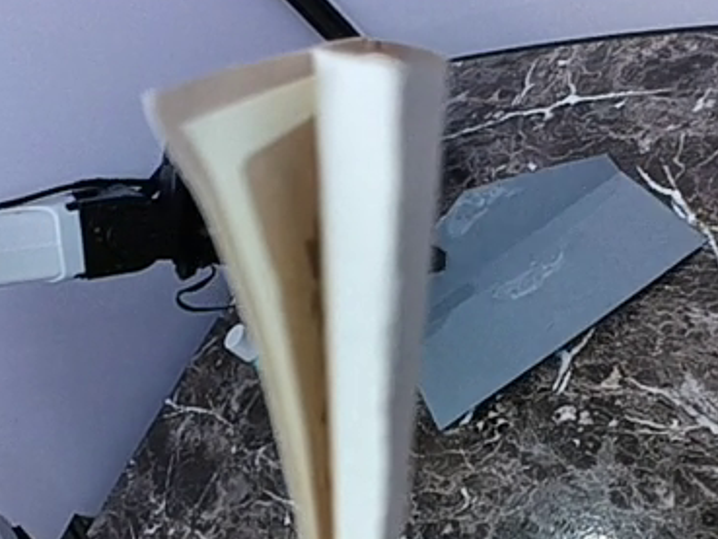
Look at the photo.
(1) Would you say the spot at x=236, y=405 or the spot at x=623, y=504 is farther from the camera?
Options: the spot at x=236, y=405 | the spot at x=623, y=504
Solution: the spot at x=236, y=405
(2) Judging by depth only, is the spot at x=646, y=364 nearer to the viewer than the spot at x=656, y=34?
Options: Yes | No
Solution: Yes
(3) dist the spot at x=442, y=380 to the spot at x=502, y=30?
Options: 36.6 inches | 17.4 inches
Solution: 17.4 inches
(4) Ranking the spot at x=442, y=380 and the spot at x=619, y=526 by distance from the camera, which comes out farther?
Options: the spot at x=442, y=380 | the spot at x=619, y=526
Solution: the spot at x=442, y=380
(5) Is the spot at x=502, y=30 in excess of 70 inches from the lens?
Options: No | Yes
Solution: No
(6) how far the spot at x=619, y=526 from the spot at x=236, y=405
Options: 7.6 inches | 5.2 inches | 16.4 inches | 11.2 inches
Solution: 16.4 inches
